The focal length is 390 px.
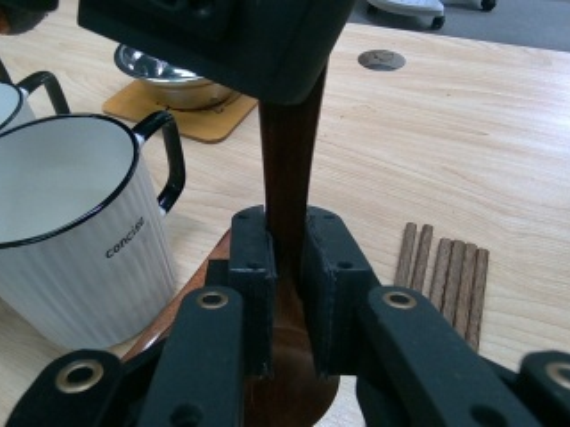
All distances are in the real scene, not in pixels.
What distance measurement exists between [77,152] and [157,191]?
94 millimetres

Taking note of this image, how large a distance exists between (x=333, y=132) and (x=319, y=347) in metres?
0.277

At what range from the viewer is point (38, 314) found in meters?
0.164

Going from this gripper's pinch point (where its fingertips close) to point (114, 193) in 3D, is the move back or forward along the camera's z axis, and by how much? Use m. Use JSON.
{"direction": "forward", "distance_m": 0.036}

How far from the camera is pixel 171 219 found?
269mm

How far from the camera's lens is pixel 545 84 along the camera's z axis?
1.276ft

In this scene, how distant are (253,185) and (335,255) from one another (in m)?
0.218

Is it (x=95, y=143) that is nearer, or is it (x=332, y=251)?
(x=332, y=251)

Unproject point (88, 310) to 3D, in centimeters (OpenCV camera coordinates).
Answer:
(-9.0, 4.5, 17.0)

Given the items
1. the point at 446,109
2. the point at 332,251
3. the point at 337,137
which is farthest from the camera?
the point at 446,109

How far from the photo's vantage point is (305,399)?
9.7 cm

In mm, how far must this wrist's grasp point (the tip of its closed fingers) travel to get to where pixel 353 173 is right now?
200

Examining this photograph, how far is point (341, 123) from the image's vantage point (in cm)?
34.7

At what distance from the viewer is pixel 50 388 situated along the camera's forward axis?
50 millimetres

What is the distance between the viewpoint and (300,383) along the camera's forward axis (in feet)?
0.313

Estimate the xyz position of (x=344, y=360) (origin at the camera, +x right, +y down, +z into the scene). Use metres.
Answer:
(0.012, 0.030, 0.080)

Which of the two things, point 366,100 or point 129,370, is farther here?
point 366,100

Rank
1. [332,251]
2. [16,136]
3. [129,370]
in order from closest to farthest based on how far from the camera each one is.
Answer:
[129,370] < [332,251] < [16,136]

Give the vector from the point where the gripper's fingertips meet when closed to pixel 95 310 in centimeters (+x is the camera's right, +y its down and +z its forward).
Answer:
(-8.7, 3.9, 6.0)

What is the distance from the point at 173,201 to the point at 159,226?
0.057m

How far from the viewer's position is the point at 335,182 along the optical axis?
0.295 metres

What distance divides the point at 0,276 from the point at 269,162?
13.4 cm

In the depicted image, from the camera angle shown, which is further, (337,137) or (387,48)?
(387,48)

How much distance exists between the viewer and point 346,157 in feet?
1.035

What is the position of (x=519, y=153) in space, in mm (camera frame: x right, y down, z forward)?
(182, -47, 318)

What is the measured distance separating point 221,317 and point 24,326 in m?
0.212

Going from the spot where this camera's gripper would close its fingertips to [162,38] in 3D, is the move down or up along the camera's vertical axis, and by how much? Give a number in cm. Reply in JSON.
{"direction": "up", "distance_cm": 3.4}
